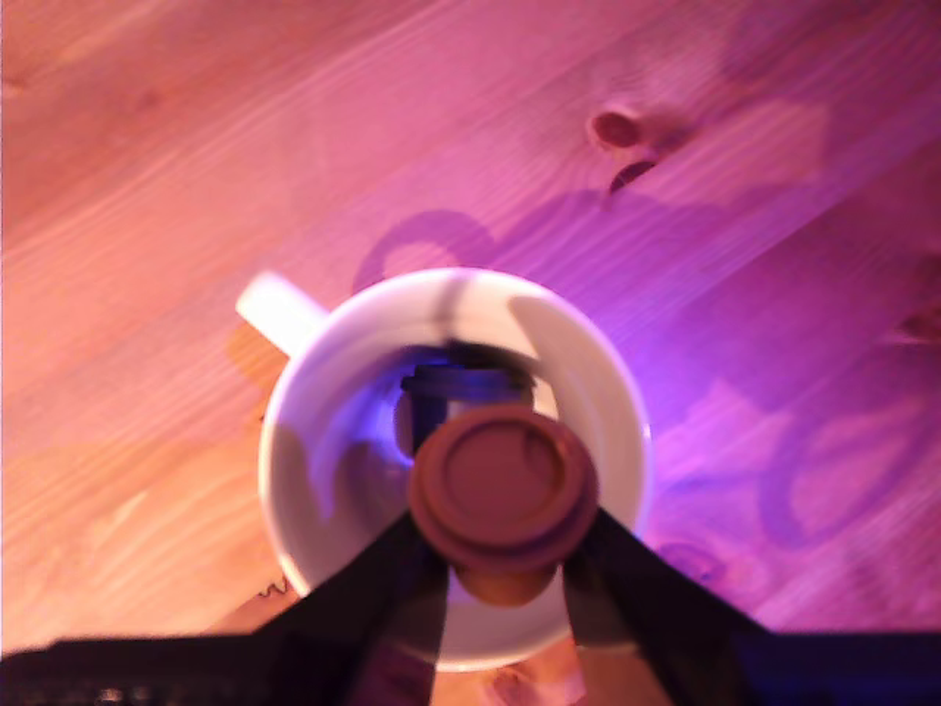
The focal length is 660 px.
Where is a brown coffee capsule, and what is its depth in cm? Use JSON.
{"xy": [505, 481], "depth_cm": 10.6}
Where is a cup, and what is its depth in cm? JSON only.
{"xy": [334, 464], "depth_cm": 17.1}
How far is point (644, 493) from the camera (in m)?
0.138
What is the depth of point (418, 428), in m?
0.183
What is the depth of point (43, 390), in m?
0.214
